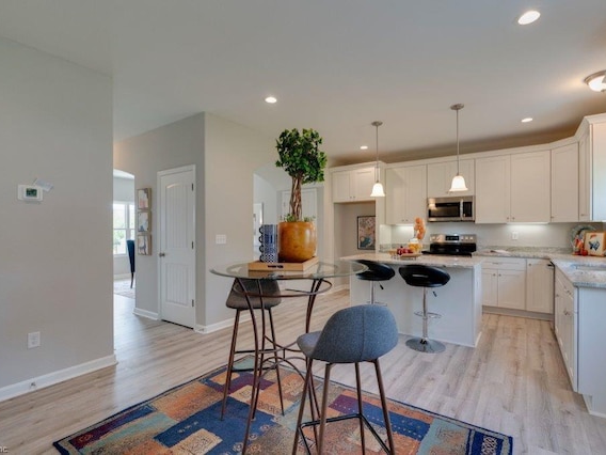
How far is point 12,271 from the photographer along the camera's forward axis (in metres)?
2.54

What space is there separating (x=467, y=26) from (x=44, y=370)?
4.29 meters

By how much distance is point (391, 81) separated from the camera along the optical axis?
10.4ft

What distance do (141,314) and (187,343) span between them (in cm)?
165

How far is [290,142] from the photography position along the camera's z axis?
1.86 m

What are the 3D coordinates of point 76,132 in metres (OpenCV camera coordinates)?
(-2.05, -0.85, 2.92)

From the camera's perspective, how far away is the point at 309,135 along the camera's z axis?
1.86m

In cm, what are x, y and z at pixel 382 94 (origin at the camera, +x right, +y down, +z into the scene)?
(88, -146, 347)

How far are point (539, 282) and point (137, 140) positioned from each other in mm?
6196

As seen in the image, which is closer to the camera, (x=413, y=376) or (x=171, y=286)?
(x=413, y=376)

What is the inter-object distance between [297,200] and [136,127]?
3.79m

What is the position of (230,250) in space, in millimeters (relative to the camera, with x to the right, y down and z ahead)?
(-979, 314, 4361)

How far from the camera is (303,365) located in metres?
3.02

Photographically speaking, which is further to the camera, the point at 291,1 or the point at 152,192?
the point at 152,192

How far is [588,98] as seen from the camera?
3505 mm

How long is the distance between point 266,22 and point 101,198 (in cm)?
219

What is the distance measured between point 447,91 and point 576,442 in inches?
123

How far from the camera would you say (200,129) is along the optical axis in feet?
13.4

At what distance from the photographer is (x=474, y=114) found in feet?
13.2

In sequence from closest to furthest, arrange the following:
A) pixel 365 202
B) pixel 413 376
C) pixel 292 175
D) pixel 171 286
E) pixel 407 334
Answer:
pixel 292 175, pixel 413 376, pixel 407 334, pixel 171 286, pixel 365 202

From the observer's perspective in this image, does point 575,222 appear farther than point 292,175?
Yes

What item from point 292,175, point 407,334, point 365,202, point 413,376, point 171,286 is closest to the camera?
point 292,175

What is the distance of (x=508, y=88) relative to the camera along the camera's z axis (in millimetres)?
3256
